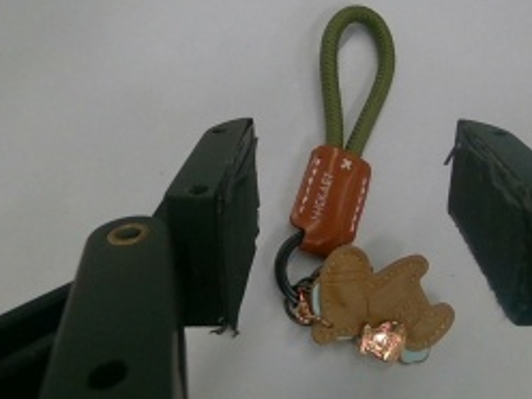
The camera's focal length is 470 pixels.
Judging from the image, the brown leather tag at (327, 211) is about 4 cm long.
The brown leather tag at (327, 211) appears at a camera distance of 17 cm.
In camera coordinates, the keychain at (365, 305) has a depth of 17 cm.
